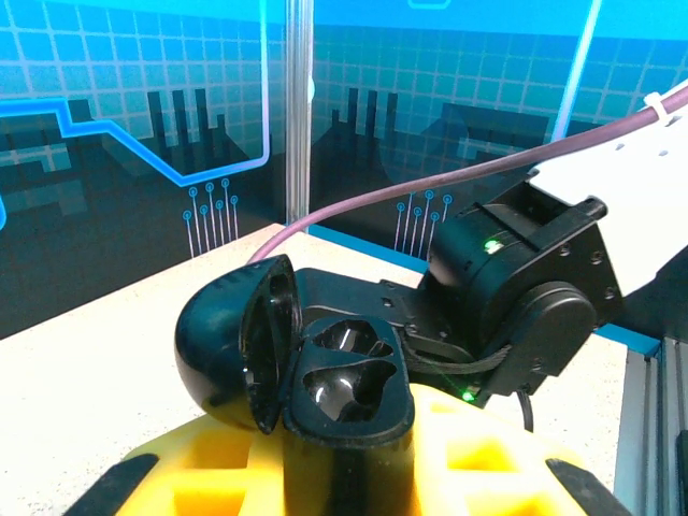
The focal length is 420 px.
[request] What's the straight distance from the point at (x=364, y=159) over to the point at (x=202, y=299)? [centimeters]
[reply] roughly 81 cm
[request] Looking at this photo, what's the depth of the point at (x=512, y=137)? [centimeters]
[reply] roughly 67 cm
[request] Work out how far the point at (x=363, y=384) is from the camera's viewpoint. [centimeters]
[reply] roughly 7 cm
